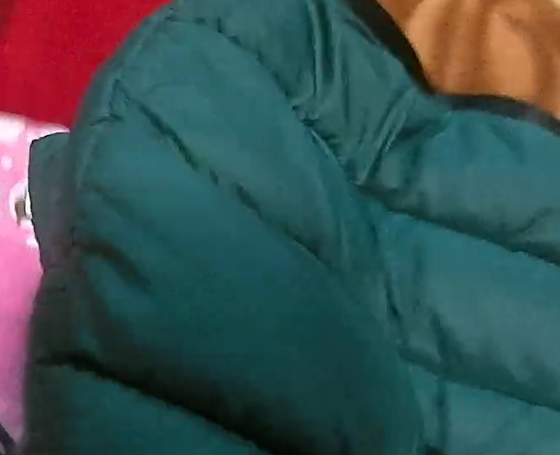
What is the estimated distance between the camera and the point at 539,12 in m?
0.247

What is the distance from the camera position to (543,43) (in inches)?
9.92

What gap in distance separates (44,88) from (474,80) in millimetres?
211

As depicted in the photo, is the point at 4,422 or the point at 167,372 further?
the point at 4,422

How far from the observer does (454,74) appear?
250mm

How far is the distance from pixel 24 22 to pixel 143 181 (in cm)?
17.7

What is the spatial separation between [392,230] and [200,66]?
0.208 feet

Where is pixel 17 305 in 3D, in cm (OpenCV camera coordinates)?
(-8.4, 2.1, 14.9)

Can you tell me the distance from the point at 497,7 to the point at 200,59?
0.197 meters

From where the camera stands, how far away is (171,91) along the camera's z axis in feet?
0.378

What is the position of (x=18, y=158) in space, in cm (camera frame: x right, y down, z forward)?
(-10.6, -3.2, 19.2)

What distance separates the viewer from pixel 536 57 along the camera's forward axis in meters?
0.253

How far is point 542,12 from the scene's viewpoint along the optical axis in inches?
9.74

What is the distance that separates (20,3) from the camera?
21.4 cm

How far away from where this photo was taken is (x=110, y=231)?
3.63 inches

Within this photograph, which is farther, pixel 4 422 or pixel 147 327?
pixel 4 422

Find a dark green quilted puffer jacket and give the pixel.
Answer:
[346,293]
